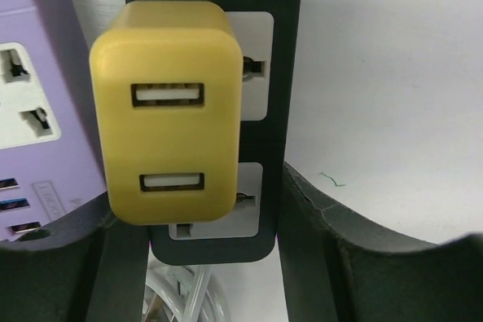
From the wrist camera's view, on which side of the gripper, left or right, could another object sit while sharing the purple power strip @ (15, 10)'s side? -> Left
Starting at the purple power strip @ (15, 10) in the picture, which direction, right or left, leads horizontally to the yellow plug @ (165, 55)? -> Right
